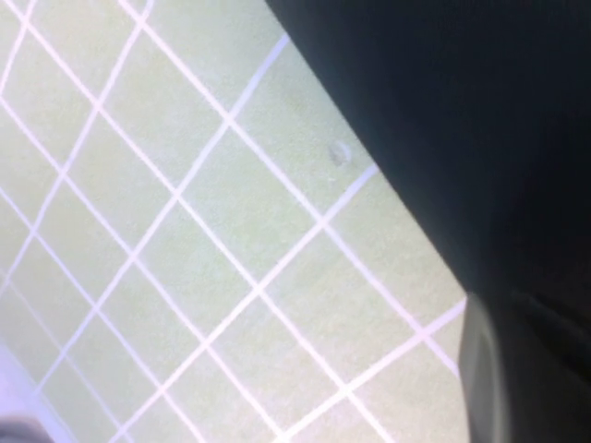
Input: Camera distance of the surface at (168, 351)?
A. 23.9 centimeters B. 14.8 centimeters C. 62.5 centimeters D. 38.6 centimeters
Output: A
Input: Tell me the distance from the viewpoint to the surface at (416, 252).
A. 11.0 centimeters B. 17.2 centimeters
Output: B
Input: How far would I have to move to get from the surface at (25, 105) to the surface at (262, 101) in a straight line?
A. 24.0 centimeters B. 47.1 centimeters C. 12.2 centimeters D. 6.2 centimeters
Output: C
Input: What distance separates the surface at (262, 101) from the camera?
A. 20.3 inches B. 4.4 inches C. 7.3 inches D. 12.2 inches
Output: C
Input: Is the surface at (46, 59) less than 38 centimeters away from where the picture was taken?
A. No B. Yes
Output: B
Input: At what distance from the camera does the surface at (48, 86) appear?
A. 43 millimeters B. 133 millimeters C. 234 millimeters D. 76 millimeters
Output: C
